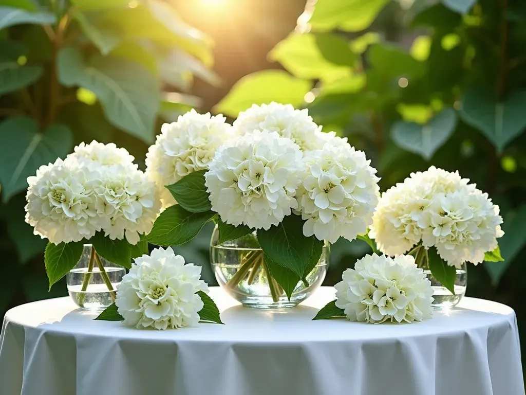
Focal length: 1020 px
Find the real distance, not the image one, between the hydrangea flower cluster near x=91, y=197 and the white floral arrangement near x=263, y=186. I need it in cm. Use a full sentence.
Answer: The hydrangea flower cluster near x=91, y=197 and the white floral arrangement near x=263, y=186 are 27 cm apart.
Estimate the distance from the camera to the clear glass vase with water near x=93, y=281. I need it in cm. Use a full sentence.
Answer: The camera is separated from the clear glass vase with water near x=93, y=281 by 160 cm.
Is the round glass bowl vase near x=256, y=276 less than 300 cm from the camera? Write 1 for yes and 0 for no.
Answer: 1
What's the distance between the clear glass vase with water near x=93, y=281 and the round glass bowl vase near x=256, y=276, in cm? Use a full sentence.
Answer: The distance from the clear glass vase with water near x=93, y=281 to the round glass bowl vase near x=256, y=276 is 26 cm.
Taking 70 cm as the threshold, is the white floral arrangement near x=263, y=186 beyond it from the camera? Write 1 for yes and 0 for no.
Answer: 1
